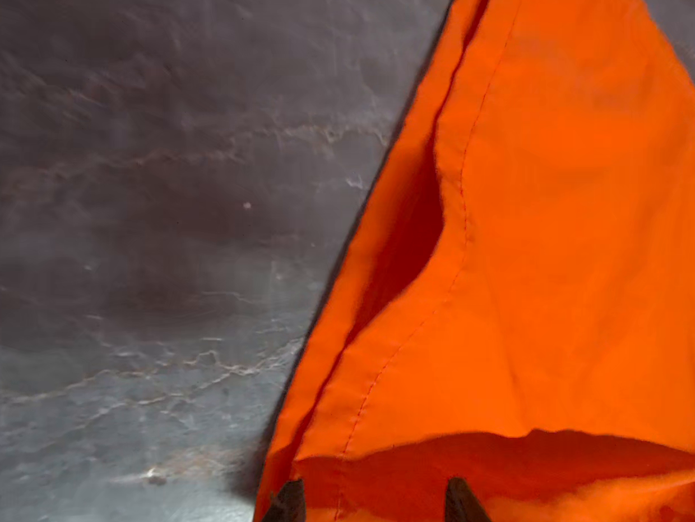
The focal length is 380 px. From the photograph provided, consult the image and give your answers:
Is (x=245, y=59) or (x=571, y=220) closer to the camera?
(x=245, y=59)

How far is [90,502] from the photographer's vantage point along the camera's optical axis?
0.120 m

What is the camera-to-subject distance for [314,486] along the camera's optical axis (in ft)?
0.435

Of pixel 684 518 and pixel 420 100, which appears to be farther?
pixel 684 518

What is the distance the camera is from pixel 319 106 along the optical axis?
142mm

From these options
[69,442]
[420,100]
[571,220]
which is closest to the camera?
[69,442]

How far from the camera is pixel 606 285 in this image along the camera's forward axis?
0.208 m

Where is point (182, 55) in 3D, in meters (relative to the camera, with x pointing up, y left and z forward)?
(0.059, 0.050, 0.125)

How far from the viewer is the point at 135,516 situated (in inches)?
4.90

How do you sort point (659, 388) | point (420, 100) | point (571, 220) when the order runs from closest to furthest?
point (420, 100)
point (571, 220)
point (659, 388)

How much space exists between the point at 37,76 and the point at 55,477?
0.351ft

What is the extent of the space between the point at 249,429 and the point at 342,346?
0.142 ft

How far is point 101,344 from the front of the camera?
0.119m

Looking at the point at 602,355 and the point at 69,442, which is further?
the point at 602,355

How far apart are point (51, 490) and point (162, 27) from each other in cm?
13.4

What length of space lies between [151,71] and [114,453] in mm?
111

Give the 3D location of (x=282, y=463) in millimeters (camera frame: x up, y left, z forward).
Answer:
(-69, 23, 137)

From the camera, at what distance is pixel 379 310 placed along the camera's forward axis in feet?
0.476

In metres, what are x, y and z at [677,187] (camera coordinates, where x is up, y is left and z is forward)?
(0.044, -0.212, 0.230)

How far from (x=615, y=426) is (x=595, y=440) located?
2.1 cm

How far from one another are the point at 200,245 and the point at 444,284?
0.088 meters

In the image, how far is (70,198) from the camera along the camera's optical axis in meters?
0.115

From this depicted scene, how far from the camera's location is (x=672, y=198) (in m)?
0.229
